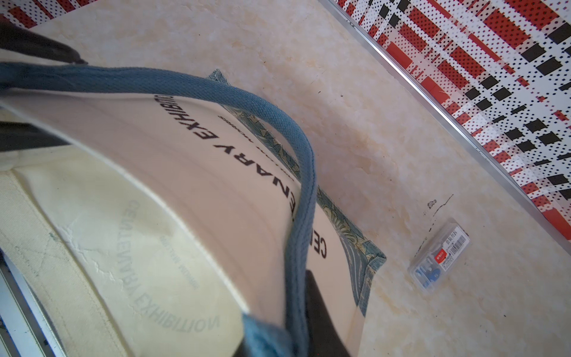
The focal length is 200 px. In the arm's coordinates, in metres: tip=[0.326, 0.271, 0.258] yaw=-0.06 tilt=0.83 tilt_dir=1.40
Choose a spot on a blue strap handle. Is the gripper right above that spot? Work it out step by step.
Blue strap handle: at (270, 341)
Going straight down, the gripper lands at: (287, 290)
Gap right in the image ≈ -0.010 m
Gap up in the image ≈ -0.008 m
Image right, in the arm's axes = (cos(yaw), sin(yaw)) = (cos(-0.06), sin(-0.06)) = (0.998, -0.060)
Image up, in the arm's axes = (-sin(yaw), cos(yaw)) = (0.060, 0.998)
Move = gap right · image right + gap up · image up = -0.010 · (0.998, -0.060) + (-0.008) · (0.060, 0.998) = (-0.010, -0.007) m
Goal = tip + move = (0.326, 0.271) + (-0.010, -0.007) = (0.316, 0.264) m
Length of the move = √((-0.010)² + (-0.007)²) = 0.012 m
Lined up (within 0.02 m)? 0.012 < 0.02, so yes
